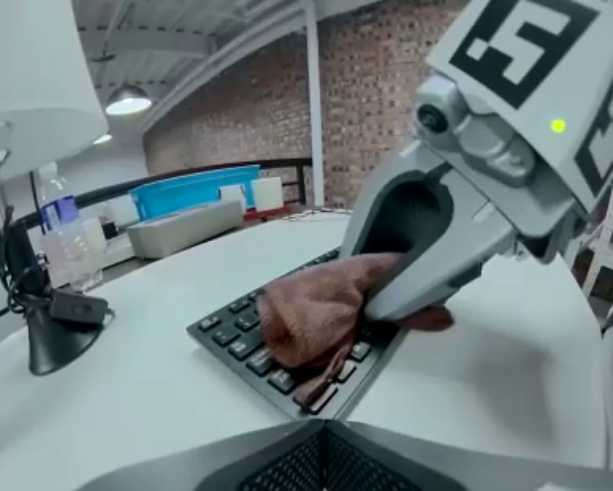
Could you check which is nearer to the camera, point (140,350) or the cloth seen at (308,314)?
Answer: The closer one is the cloth seen at (308,314).
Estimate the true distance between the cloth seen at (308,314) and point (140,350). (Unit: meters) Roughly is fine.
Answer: 0.16 m or so.
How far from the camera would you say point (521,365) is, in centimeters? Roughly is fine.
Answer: It's roughly 11 cm from the lens.
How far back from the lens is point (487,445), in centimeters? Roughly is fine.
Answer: 7 cm or so.
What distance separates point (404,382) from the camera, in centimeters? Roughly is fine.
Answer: Maybe 12 cm.
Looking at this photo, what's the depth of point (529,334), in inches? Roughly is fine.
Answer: The depth is 5 in.
